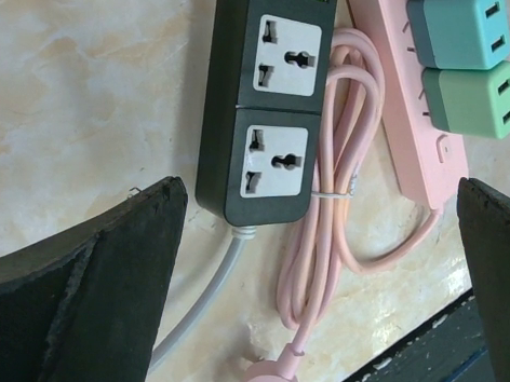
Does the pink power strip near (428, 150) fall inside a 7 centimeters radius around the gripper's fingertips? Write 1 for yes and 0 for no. 0
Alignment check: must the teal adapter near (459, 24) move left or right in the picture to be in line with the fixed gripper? left
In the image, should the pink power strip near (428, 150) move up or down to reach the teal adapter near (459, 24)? up
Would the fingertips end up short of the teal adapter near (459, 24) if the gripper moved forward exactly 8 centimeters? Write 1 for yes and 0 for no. 1
